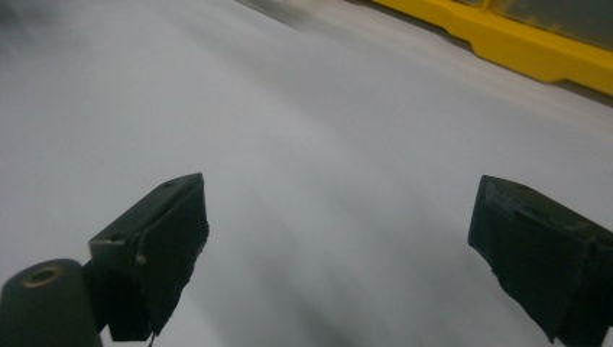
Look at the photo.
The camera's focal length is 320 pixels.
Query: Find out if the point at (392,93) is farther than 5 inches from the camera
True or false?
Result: true
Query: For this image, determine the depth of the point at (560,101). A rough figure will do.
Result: 8 inches.
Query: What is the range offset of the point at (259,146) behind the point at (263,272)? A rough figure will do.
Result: 2 inches more distance.
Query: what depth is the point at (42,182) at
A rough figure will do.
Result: It's about 8 inches away.
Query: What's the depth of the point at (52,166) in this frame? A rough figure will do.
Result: Its depth is about 8 inches.
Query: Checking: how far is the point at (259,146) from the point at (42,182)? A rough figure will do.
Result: That's roughly 5 inches.
